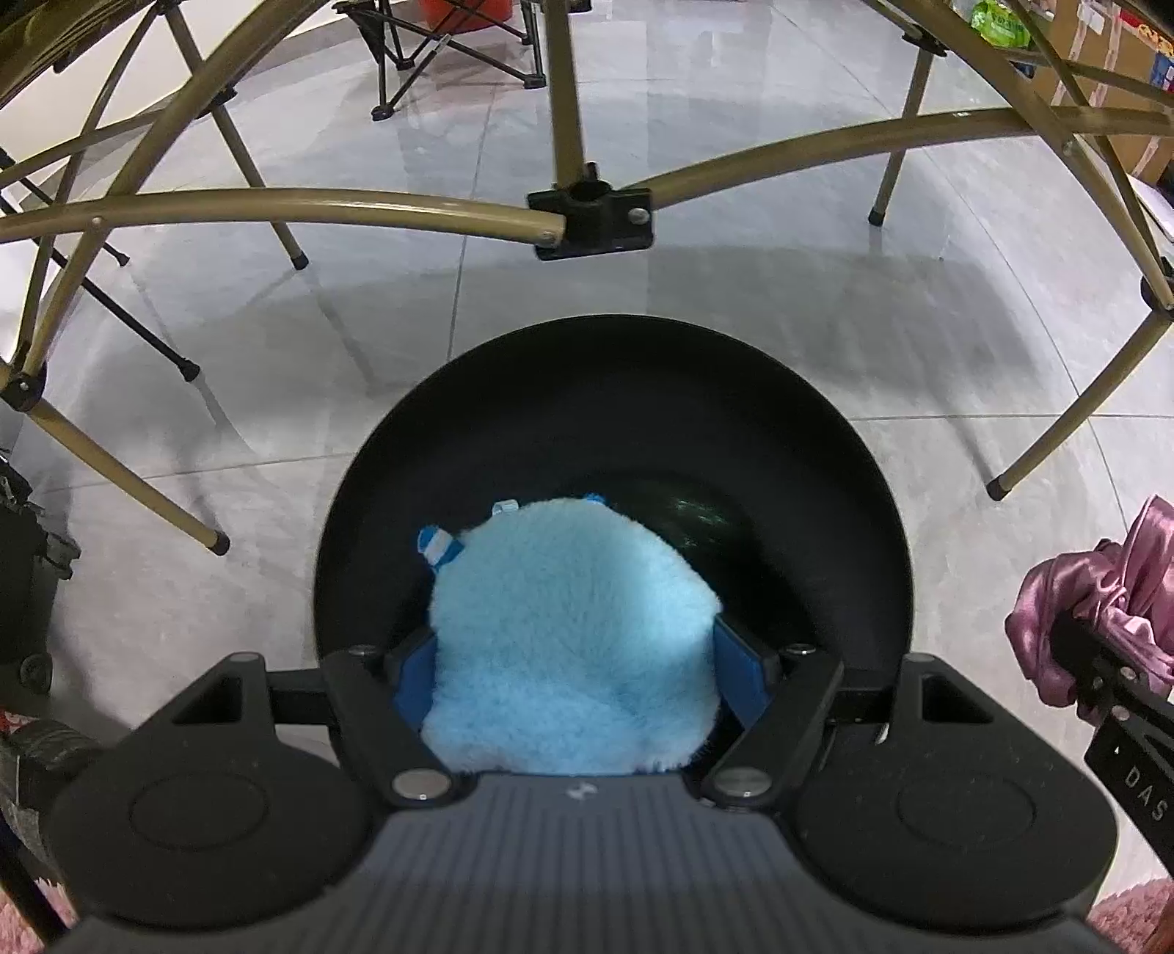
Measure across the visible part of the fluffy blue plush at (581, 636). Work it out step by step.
Physical span ≈ 6.8 cm
Edge pixels: (432, 632), (714, 640)
Apparent span = √((714 - 432)² + (640 - 632)²) = 282 px
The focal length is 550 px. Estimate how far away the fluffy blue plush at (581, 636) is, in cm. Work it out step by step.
Distance = focal length × physical span / apparent span = 550 × 6.8 / 282 = 13.3 cm
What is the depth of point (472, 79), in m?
0.873
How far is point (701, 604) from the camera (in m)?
0.132
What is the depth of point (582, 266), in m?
0.597
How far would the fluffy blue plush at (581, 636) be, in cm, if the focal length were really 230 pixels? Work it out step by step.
Distance = focal length × physical span / apparent span = 230 × 6.8 / 282 = 5.5 cm
